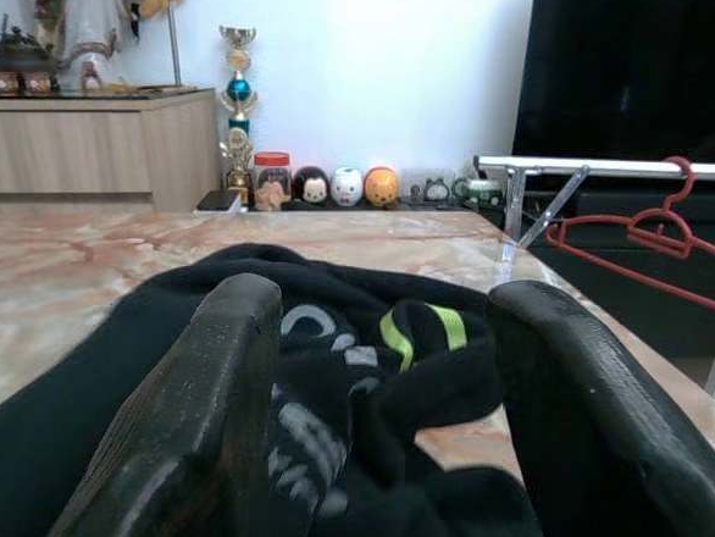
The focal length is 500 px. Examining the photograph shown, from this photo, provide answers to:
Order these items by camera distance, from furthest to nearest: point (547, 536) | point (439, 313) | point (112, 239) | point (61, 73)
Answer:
point (61, 73) > point (112, 239) > point (439, 313) > point (547, 536)

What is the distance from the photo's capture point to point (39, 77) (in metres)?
0.882

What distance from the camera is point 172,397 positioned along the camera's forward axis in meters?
0.061

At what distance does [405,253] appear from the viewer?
0.626 metres

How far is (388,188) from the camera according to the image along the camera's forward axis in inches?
55.54

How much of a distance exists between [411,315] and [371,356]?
35 millimetres

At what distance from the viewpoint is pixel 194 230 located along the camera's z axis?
0.706m

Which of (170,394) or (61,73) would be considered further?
(61,73)

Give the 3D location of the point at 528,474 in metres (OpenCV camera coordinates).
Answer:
(0.030, 0.036, 0.087)

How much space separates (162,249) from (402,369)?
51.2cm

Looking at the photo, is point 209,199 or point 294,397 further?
point 209,199

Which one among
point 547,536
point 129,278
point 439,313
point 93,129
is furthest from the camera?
point 93,129

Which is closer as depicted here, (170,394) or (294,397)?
(170,394)

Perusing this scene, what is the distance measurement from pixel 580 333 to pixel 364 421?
0.107m

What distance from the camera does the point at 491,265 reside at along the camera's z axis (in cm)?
58.9

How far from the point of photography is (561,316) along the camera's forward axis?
0.079 metres

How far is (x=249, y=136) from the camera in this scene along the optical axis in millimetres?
1426

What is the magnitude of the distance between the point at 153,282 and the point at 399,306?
10.1 cm

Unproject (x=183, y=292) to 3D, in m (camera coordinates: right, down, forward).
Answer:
(-0.061, 0.008, 0.171)

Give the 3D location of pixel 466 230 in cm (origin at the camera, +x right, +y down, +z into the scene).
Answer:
(16.1, -5.6, 73.2)

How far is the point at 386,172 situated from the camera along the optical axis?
1.413 meters

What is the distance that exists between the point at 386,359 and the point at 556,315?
0.378 feet

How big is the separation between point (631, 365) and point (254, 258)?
16.8 cm
